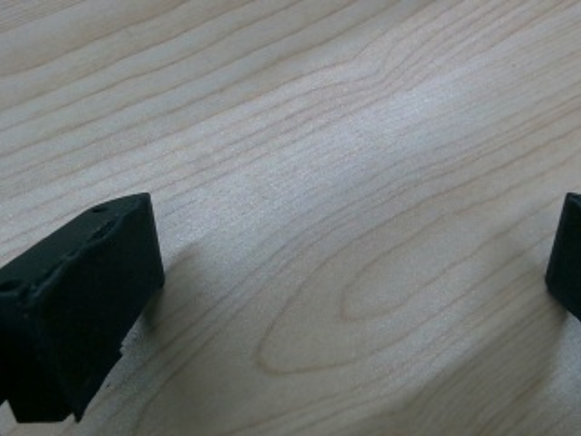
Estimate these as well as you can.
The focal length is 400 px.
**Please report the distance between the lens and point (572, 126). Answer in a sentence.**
I'd estimate 12.4 centimeters.

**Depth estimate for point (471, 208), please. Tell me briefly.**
Estimated at 11.6 centimeters.

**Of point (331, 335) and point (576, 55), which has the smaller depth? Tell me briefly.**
Going with point (331, 335).

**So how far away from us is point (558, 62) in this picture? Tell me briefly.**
Estimated at 13.4 centimeters.

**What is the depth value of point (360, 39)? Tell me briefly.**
Approximately 14.2 centimeters.

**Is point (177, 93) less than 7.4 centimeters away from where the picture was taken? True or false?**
false

